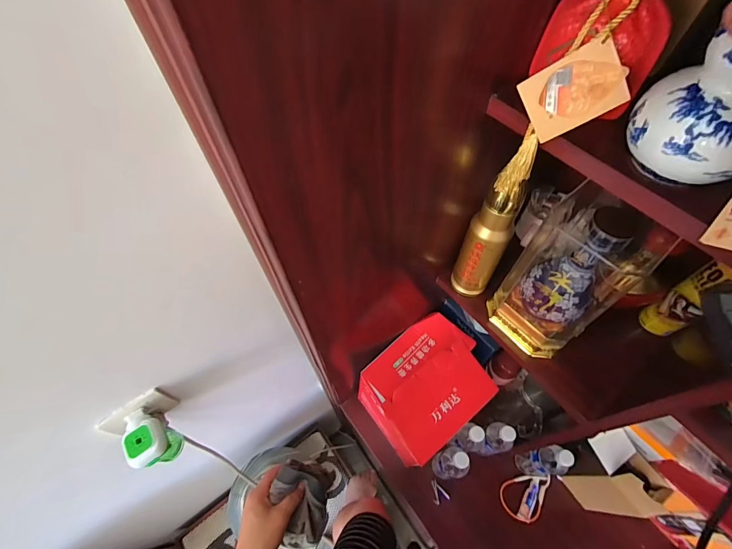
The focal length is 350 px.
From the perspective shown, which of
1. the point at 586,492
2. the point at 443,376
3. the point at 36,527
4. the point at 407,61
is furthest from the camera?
the point at 586,492

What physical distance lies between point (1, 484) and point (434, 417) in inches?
26.74

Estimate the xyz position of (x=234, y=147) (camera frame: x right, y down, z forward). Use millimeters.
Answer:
(-94, -91, 249)

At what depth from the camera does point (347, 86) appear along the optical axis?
27.4 cm

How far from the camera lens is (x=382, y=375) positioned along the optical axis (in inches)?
31.35

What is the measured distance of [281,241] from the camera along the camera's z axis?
357 mm

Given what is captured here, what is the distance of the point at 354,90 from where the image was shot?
28.0 cm

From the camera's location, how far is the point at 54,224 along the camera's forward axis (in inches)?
9.92

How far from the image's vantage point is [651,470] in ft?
2.387

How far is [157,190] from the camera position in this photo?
335 millimetres

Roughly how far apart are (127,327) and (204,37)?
37.9cm

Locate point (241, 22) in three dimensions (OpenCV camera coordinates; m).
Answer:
(-0.071, -0.144, 0.199)

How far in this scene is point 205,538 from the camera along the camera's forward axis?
1061 millimetres

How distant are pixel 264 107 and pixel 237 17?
0.055m

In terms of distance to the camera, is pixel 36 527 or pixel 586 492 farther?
pixel 586 492

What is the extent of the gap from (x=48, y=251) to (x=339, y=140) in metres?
0.251

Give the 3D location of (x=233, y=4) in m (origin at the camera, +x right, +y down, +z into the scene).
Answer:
(-0.073, -0.148, 0.191)

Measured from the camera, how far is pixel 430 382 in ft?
2.533

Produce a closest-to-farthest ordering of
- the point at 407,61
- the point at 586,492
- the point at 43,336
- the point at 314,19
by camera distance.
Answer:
the point at 314,19
the point at 407,61
the point at 43,336
the point at 586,492

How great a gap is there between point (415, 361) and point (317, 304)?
0.396 metres

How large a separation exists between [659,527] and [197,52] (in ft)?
4.062

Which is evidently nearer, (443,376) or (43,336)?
(43,336)

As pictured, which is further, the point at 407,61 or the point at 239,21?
the point at 407,61
